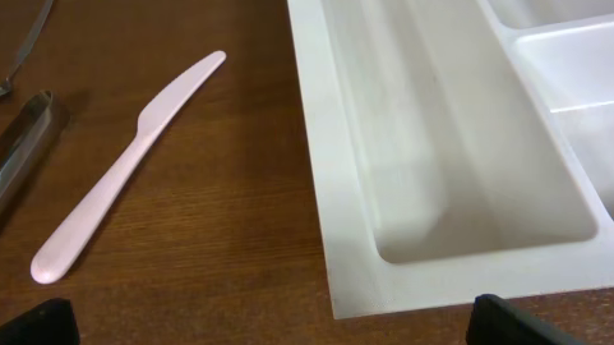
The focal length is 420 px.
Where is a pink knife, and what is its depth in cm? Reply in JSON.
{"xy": [58, 254], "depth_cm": 21.7}
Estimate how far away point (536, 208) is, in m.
0.172
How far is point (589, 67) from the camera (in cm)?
19.5
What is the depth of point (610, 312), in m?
0.167
